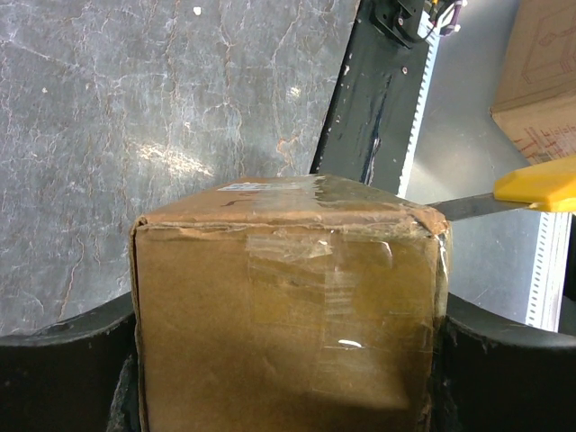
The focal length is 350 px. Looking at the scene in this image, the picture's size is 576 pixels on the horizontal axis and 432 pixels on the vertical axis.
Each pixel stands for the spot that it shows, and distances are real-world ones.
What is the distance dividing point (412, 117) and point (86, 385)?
43.9cm

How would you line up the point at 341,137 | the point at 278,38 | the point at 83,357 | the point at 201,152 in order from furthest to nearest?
the point at 341,137 > the point at 278,38 > the point at 201,152 > the point at 83,357

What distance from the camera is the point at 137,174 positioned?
266mm

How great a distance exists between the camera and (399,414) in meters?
0.083

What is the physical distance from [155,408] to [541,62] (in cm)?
60.8

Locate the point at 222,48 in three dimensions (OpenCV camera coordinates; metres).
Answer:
(-0.061, -0.147, 0.305)

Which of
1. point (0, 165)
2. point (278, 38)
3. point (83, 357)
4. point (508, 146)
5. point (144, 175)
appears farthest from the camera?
point (508, 146)

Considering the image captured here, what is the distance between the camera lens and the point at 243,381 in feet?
0.262

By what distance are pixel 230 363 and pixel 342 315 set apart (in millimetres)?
27

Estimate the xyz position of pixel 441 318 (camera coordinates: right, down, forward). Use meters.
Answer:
(0.034, 0.023, 0.081)

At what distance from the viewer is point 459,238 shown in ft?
1.569

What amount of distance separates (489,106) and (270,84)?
372 millimetres

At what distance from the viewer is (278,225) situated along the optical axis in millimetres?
75

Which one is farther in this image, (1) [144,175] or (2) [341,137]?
(2) [341,137]

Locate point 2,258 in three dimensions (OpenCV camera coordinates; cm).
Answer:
(-18.5, 2.6, 22.2)

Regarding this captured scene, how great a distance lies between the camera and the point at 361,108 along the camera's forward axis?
388 millimetres

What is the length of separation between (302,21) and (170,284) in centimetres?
34.8

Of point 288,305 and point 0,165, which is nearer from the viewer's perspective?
point 288,305

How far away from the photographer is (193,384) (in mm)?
80

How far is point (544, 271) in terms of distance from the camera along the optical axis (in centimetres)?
61.1

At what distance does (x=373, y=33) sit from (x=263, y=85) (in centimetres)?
16.6

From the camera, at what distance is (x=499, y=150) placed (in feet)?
1.764

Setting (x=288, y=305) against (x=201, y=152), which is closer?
(x=288, y=305)
